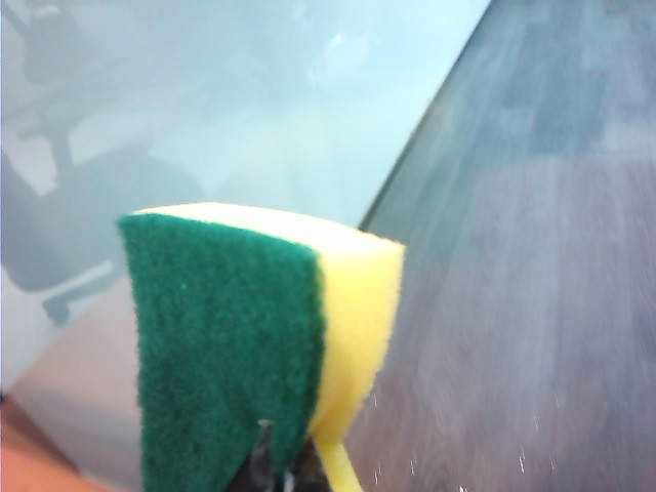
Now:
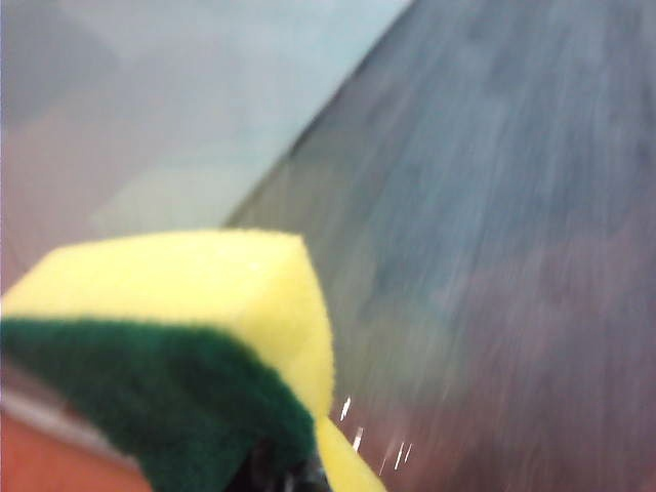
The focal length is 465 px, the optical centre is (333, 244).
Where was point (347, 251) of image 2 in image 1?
[426, 329]
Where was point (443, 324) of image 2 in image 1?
[540, 392]
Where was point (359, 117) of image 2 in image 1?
[414, 201]
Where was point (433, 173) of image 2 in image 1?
[497, 241]
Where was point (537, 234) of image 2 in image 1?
[621, 285]
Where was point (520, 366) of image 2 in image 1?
[634, 428]
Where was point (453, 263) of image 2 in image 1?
[538, 328]
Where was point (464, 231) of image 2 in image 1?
[542, 293]
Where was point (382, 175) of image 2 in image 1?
[447, 251]
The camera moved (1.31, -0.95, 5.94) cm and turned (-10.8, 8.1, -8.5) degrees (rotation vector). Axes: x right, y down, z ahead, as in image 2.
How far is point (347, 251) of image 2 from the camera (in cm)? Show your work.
In image 1: (426, 329)
Lens distortion: small
Corrected for the turn = (426, 329) rotated by (10.8, -8.1, 8.5) degrees = (351, 247)
Disparity in x = 351 - 347 = 4 px, too small to triangulate
Estimated depth ≈ 130.1 cm
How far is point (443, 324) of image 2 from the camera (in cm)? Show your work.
In image 1: (540, 392)
Lens distortion: small
Corrected for the turn = (540, 392) rotated by (10.8, -8.1, 8.5) degrees = (443, 317)
Disparity in y = 317 - 324 = -7 px, too small to triangulate
Estimated depth ≈ 114.1 cm
